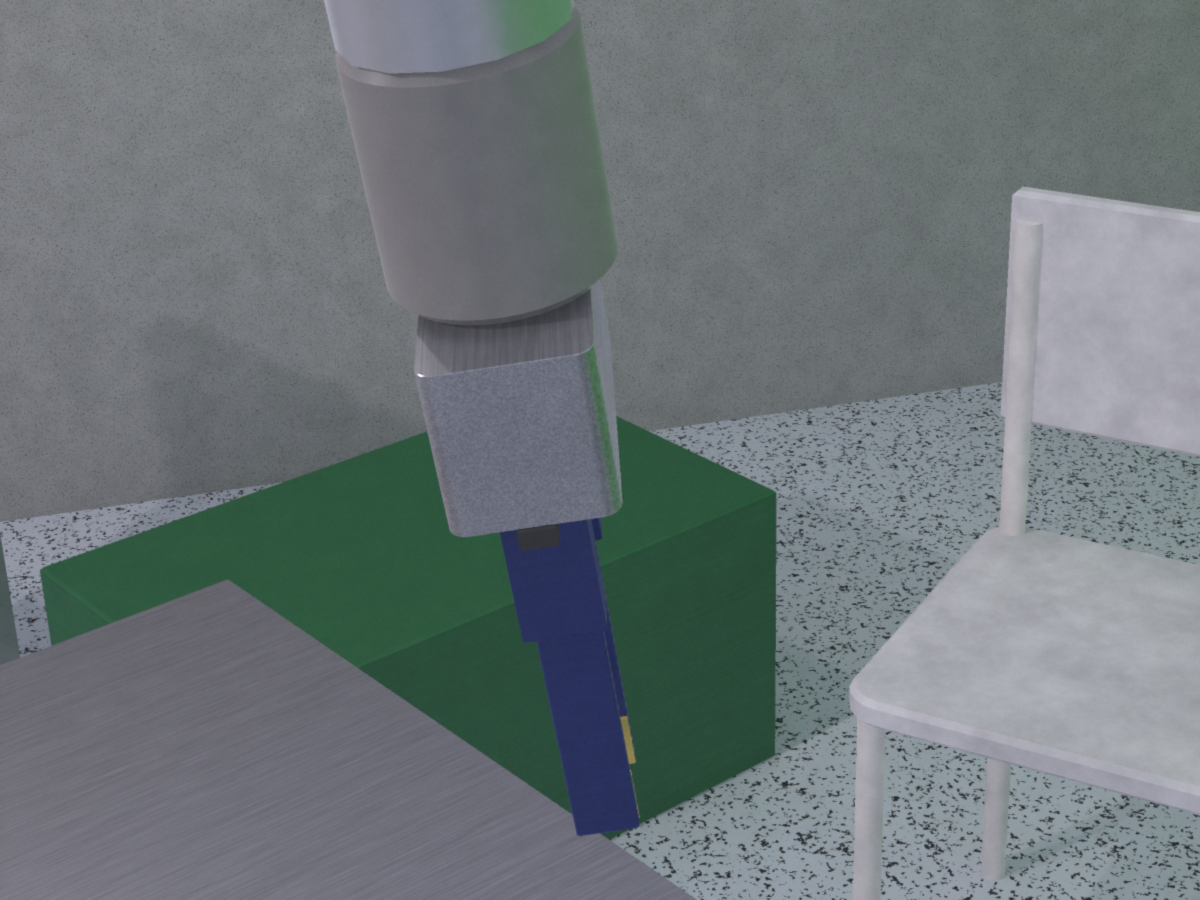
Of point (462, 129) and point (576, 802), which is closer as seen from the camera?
point (462, 129)

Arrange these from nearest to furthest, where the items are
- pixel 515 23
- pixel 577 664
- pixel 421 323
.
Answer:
pixel 515 23 → pixel 421 323 → pixel 577 664

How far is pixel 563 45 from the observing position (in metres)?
0.510

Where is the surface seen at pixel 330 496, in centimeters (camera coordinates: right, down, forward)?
(-33.1, 5.7, 276.4)

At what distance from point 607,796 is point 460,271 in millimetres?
171

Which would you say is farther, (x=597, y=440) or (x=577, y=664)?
(x=577, y=664)

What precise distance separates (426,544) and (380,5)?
2.164 m

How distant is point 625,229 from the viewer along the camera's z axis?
3.663 metres

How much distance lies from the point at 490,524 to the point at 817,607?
9.037 ft

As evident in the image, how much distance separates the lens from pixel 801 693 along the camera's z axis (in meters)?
3.053

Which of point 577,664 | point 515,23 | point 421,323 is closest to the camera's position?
point 515,23

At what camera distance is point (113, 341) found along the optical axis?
3514 millimetres

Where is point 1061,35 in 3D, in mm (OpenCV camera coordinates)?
(764, -686, 3724)

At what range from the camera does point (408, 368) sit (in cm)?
366.3

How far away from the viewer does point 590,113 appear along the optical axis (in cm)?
52.7

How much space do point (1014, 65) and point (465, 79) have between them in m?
3.349

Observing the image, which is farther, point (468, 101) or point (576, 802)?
point (576, 802)

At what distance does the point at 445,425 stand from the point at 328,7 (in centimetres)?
9.9

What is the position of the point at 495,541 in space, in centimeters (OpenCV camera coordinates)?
(-12.3, 10.8, 264.4)

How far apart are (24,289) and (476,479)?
304.2 cm

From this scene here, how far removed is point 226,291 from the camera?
3.528m

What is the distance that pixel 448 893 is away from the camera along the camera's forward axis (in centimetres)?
110.8

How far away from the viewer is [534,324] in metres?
0.531
